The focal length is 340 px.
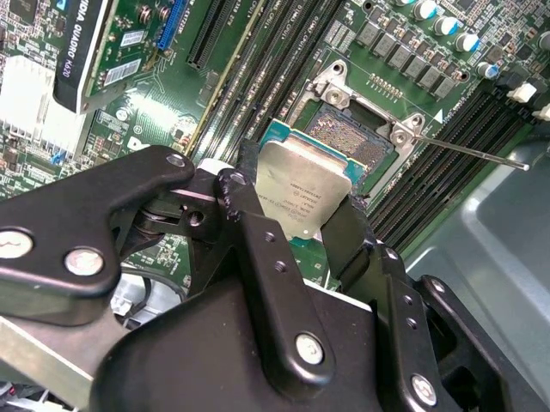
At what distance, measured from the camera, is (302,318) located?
6.7 centimetres

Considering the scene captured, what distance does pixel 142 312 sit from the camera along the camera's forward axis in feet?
0.953

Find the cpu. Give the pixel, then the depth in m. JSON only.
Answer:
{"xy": [302, 184], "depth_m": 0.148}

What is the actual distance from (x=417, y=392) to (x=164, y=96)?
18.2cm

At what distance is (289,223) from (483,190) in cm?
14.1

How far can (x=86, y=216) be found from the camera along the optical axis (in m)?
0.070

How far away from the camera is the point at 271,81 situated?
18.5 cm

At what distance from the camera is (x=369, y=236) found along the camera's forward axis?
128 mm

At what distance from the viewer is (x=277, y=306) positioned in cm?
6.7

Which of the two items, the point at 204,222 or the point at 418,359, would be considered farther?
the point at 204,222

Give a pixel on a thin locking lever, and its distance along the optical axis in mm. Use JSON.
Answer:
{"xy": [473, 152], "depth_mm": 196}

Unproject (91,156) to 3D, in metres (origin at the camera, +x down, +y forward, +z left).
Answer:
(-0.029, 0.209, 0.113)

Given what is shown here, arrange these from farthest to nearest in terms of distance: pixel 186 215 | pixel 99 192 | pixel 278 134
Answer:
pixel 278 134 > pixel 186 215 > pixel 99 192

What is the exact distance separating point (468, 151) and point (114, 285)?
202mm

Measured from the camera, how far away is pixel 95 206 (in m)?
0.073

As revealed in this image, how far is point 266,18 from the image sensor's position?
171 millimetres

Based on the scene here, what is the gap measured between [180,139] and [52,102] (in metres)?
0.070

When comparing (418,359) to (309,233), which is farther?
(309,233)

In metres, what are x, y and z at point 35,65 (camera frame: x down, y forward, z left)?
(-0.073, 0.176, 0.124)
